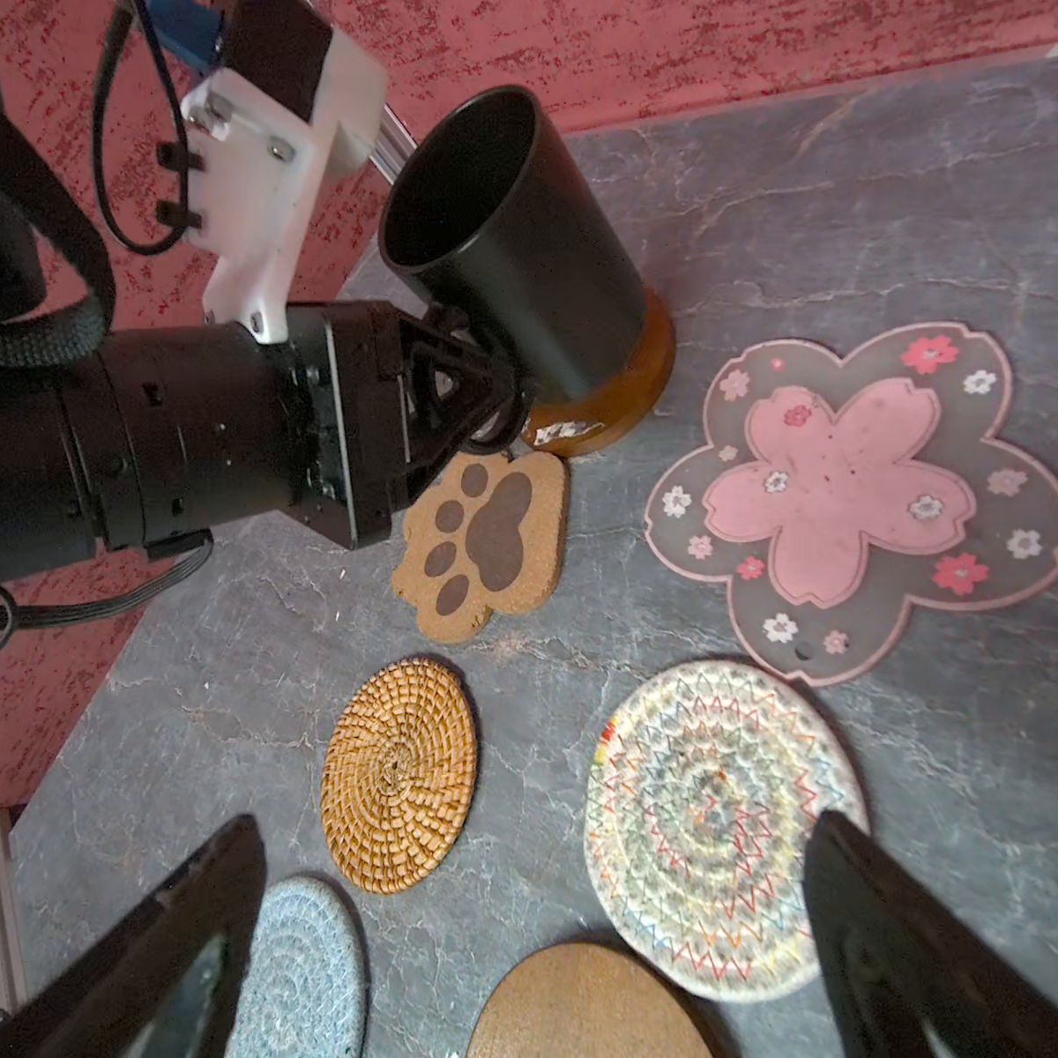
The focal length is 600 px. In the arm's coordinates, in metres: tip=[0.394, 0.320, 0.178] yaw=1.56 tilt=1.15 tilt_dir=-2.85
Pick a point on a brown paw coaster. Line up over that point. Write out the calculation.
Brown paw coaster: at (485, 526)
Where the gripper would land: (769, 894)
Offset right in the picture ≈ -0.118 m
Offset up in the picture ≈ 0.177 m
Picture right, in the arm's axes = (cos(yaw), sin(yaw)) = (cos(1.56), sin(1.56)) = (0.011, 1.000)
Picture up, in the arm's axes = (-sin(yaw), cos(yaw)) = (-1.000, 0.011)
Move = offset right * picture right + offset up * picture up = -0.118 * (0.011, 1.000) + 0.177 * (-1.000, 0.011) = (-0.178, -0.116) m
Goal = tip + move = (0.394, 0.320) + (-0.178, -0.116) = (0.216, 0.204) m
Distance to move = sqrt((-0.178)^2 + (-0.116)^2) = 0.212 m
Already lined up (within 0.02 m)? 0.212 >= 0.02, so no
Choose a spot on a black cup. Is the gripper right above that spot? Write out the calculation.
Black cup: at (502, 244)
Where the gripper would land: (769, 894)
Offset right in the picture ≈ -0.015 m
Offset up in the picture ≈ 0.184 m
Picture right, in the arm's axes = (cos(yaw), sin(yaw)) = (cos(1.56), sin(1.56)) = (0.011, 1.000)
Picture up, in the arm's axes = (-sin(yaw), cos(yaw)) = (-1.000, 0.011)
Move = offset right * picture right + offset up * picture up = -0.015 * (0.011, 1.000) + 0.184 * (-1.000, 0.011) = (-0.184, -0.013) m
Goal = tip + move = (0.394, 0.320) + (-0.184, -0.013) = (0.210, 0.307) m
Distance to move = sqrt((-0.184)^2 + (-0.013)^2) = 0.184 m
Lined up (within 0.02 m)? 0.184 >= 0.02, so no
